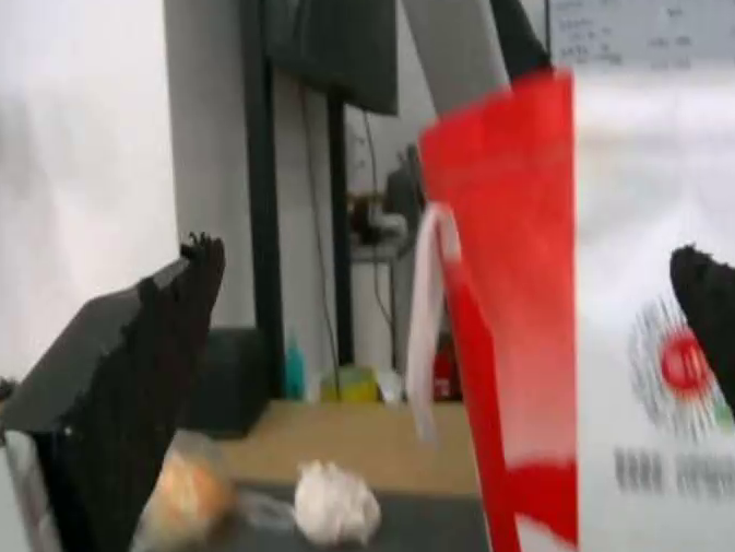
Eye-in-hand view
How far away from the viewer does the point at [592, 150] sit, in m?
The camera is 0.228 meters from the point at [592, 150].
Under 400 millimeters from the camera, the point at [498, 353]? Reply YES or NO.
YES
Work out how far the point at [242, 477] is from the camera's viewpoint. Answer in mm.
The point at [242, 477] sits about 659 millimeters away.
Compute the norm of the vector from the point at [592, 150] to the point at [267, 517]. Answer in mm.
I get 453 millimeters.
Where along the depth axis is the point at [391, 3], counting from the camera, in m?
Maybe 1.594 meters.
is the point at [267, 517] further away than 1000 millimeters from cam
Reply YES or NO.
NO
